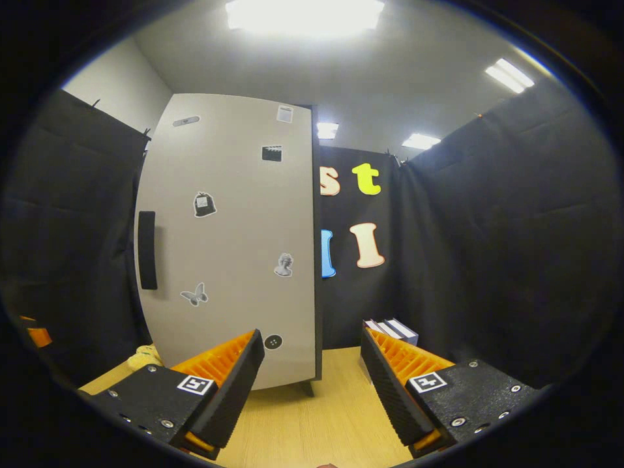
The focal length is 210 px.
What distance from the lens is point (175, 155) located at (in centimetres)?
30.5

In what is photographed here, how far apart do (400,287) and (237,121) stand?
47.35 inches

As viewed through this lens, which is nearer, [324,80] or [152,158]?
[152,158]

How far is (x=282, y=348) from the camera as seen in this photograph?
0.387 metres

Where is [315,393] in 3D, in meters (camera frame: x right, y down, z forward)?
(0.012, 0.579, 0.485)

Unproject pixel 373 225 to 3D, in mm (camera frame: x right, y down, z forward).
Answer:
(383, -63, 1265)

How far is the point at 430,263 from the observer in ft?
3.364

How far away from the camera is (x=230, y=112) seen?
0.356 metres

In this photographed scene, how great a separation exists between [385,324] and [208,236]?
0.591 metres

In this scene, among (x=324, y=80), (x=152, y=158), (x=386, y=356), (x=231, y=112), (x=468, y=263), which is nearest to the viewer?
(x=386, y=356)

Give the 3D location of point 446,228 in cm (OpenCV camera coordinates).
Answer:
(70.7, -3.7, 93.3)

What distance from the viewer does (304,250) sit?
0.431m

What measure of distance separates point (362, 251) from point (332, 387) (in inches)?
33.64

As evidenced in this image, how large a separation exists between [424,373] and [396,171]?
1.613m

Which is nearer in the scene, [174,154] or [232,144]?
[174,154]

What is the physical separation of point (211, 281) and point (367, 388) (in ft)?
2.033

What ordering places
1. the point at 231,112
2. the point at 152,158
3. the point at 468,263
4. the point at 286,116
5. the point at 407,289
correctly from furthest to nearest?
the point at 407,289, the point at 468,263, the point at 286,116, the point at 231,112, the point at 152,158

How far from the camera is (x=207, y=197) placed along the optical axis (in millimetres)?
340

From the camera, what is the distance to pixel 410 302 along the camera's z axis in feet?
3.404

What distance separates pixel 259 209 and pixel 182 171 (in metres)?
0.174

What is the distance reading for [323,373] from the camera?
60.9cm

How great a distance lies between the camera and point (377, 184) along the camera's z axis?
4.535 feet
